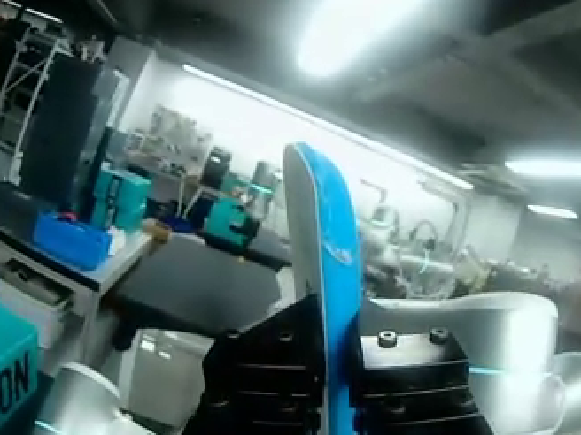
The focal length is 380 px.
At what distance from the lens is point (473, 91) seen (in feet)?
9.231

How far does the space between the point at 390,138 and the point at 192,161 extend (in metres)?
2.341

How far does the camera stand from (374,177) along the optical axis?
4358 millimetres

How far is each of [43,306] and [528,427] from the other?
156.5cm

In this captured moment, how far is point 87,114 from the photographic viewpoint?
1.542 m

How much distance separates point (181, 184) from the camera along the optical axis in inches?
144.56

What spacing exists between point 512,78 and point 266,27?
2.161m

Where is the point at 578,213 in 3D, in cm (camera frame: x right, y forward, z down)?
(395.5, 409.1, 9.7)

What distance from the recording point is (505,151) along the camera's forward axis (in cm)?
380.9

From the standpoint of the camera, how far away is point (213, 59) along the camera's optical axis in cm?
408.6

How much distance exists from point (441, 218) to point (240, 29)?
3301mm

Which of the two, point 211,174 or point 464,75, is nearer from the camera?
point 464,75

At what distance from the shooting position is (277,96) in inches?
161.81

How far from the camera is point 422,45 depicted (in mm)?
2471

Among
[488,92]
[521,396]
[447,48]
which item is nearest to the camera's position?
[521,396]

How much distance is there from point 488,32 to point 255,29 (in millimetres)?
2093

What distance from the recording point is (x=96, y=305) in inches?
48.25

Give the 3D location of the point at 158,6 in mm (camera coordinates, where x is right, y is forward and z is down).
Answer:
(-1407, 3185, -2064)

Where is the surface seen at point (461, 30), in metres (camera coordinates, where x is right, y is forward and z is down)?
(1.146, 2.105, -1.242)

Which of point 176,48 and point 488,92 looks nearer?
point 488,92

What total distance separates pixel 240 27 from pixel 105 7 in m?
1.764

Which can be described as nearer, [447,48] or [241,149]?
[447,48]

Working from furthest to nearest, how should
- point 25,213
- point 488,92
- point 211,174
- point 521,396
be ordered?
1. point 211,174
2. point 488,92
3. point 25,213
4. point 521,396
